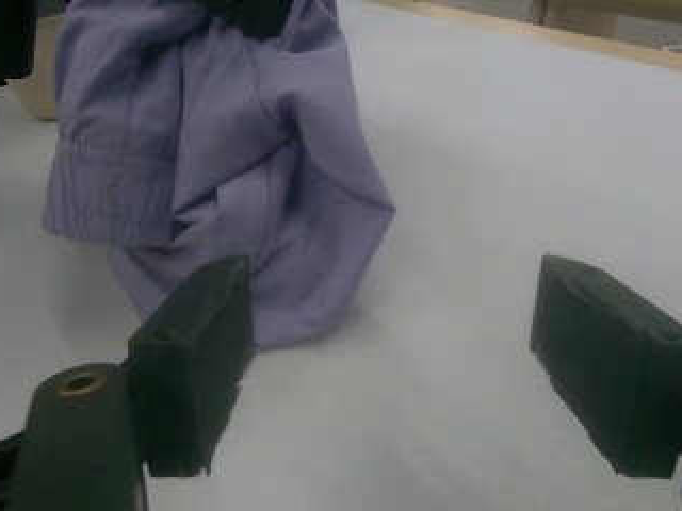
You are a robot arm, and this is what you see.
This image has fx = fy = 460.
<question>How much more distant from the viewpoint is pixel (395, 290) than pixel (288, 399)?</question>
<answer>3.6 cm</answer>
<question>Say the depth of pixel (30, 237).</question>
<answer>27.0 cm</answer>
<question>Pixel (77, 179) and pixel (512, 458): which of them is farther from the lens?</question>
<answer>pixel (77, 179)</answer>
<question>closer one? pixel (1, 424) / pixel (220, 279)</question>
<answer>pixel (220, 279)</answer>
<question>How far does pixel (288, 399) sit from pixel (30, 237)?</question>
<answer>19.5 cm</answer>
<question>Estimate the true distance between pixel (512, 458) and pixel (220, 279).</question>
<answer>12.1 cm</answer>
<question>Based on this photo, what's the distance between pixel (77, 179) and pixel (1, 424)?</question>
<answer>9.9 cm</answer>
